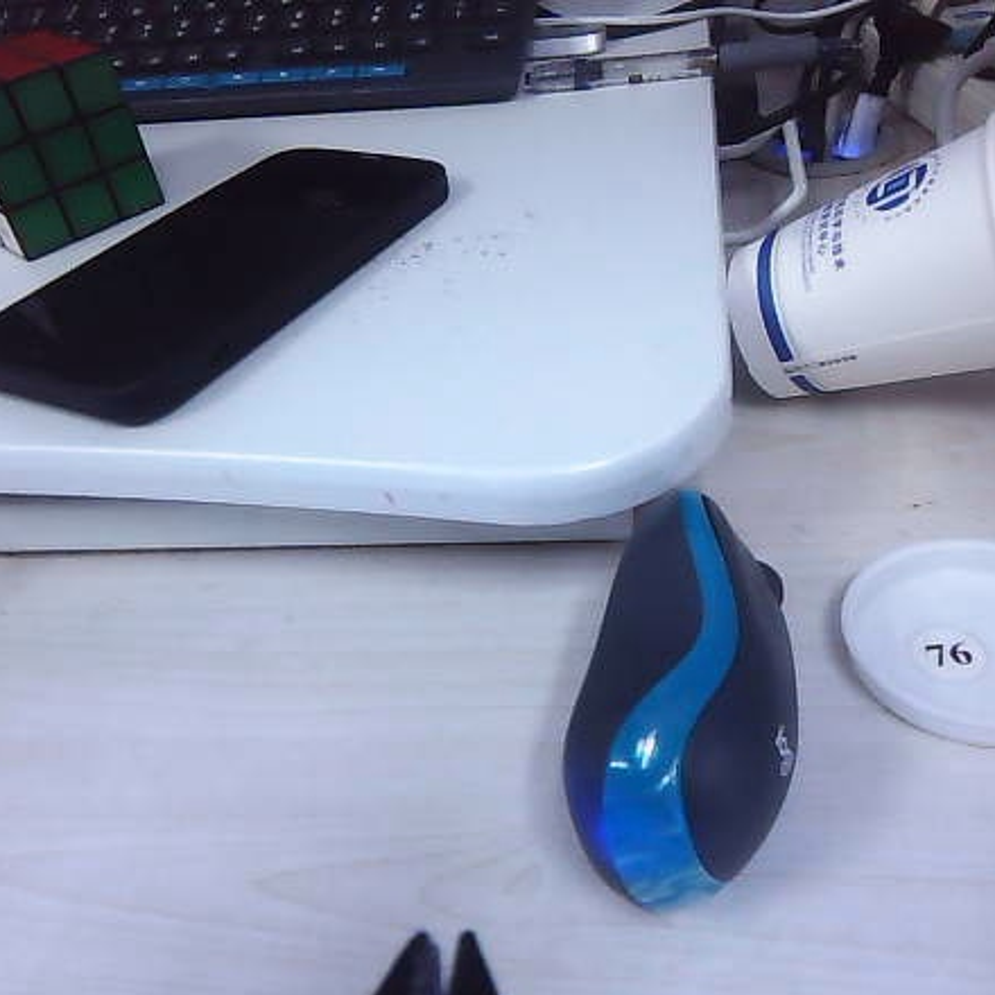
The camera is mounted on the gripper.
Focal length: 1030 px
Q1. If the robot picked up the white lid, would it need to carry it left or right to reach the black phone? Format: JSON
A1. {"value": "left"}

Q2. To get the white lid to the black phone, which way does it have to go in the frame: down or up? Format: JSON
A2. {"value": "up"}

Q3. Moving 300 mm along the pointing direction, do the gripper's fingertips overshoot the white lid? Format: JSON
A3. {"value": true}

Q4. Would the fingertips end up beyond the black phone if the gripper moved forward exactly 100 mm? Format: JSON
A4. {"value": false}

